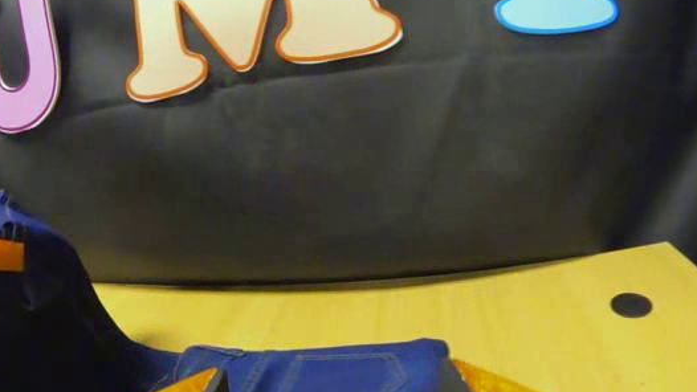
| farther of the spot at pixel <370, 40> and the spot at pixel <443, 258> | The spot at pixel <443, 258> |
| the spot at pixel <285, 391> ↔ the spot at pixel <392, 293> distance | 9.8 in |
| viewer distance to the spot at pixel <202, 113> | 20.2 in |
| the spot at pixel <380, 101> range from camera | 19.3 in |
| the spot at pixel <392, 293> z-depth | 22.1 in |
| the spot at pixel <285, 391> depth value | 13.7 in |
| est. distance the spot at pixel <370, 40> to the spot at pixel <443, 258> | 13.3 in |
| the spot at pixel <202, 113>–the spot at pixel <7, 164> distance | 16.4 in |
